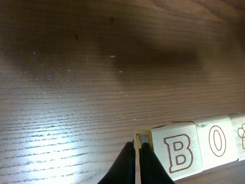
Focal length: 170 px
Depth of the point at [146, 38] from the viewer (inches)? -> 7.0 inches.
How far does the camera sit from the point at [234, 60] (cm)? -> 23.7 centimeters.
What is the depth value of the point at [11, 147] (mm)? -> 154 millimeters.
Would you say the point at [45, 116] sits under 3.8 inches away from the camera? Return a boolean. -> False
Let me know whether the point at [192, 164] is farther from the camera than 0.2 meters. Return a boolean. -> False
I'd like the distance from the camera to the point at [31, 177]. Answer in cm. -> 16.4 centimeters.
